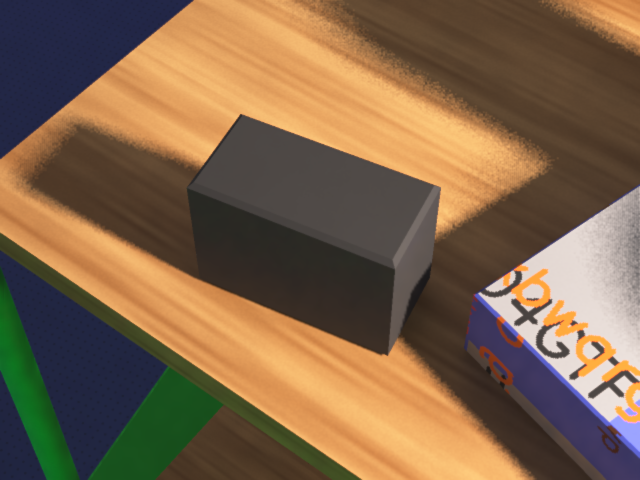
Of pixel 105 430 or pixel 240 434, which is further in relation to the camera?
pixel 105 430

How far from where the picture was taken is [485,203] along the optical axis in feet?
1.16

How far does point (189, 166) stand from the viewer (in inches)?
14.26

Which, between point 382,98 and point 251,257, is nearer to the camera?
point 251,257

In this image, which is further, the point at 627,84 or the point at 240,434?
the point at 240,434

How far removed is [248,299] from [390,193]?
2.28 inches

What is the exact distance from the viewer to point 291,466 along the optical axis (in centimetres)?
59.5

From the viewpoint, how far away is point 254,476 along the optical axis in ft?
1.94

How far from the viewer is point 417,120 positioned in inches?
14.72

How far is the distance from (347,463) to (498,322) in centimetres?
5.3

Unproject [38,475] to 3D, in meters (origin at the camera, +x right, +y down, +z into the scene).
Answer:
(-0.367, 0.307, 1.529)

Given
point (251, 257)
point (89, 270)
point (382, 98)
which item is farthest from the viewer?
point (382, 98)

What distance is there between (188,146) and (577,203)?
0.12 meters

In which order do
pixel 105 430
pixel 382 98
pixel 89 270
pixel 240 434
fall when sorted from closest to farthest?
pixel 89 270
pixel 382 98
pixel 240 434
pixel 105 430

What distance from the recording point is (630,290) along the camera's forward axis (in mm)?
301

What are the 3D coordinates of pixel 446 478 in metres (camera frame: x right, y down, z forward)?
(0.032, 0.061, 0.299)

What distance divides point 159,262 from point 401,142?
3.38 inches

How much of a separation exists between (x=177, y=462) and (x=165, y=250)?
0.911 ft

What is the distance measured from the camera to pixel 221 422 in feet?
2.00

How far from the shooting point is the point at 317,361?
0.32 metres

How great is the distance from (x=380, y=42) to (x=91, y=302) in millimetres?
134

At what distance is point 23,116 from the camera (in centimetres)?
191.5

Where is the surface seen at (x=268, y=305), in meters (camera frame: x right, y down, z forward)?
(-0.014, 0.018, 0.329)
